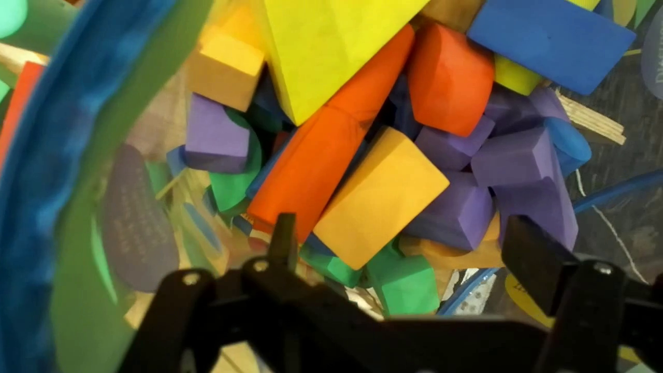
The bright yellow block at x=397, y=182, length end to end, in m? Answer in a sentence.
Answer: Tip to tip, the bright yellow block at x=397, y=182 measures about 0.073m.
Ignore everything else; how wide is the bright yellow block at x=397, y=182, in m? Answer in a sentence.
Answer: The bright yellow block at x=397, y=182 is roughly 0.042m across.
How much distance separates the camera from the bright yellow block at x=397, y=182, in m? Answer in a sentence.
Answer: Measured from the camera, the bright yellow block at x=397, y=182 is 0.211m away.
